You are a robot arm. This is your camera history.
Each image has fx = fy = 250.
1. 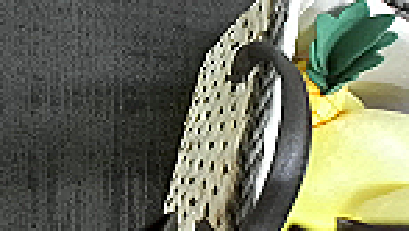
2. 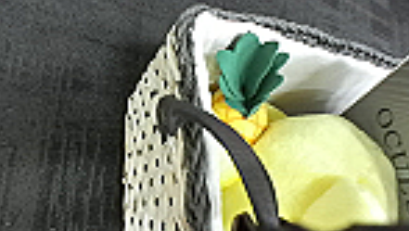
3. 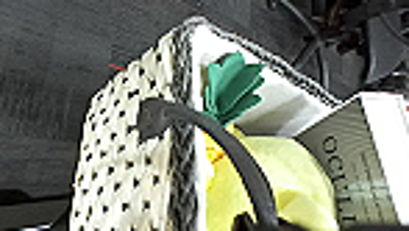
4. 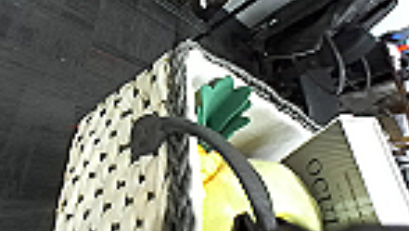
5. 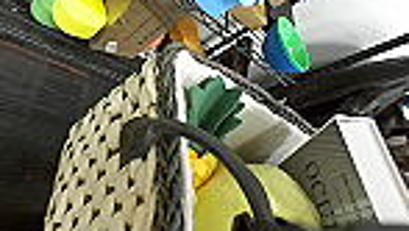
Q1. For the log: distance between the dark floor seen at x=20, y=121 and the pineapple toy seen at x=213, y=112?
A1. 458 millimetres

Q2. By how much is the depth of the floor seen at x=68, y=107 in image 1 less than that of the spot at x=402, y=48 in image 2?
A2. 565 millimetres

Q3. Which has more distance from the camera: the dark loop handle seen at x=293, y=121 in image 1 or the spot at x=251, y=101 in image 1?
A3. the spot at x=251, y=101 in image 1

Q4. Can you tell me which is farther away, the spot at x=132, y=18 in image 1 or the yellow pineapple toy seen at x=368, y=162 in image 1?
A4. the spot at x=132, y=18 in image 1

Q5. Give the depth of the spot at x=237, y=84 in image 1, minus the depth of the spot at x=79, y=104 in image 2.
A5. -130 millimetres

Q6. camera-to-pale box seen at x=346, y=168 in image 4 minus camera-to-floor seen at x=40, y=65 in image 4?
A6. -504 millimetres

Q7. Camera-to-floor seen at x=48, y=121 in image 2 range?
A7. 301 millimetres

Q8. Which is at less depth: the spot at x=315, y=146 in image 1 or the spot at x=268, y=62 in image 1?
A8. the spot at x=268, y=62 in image 1

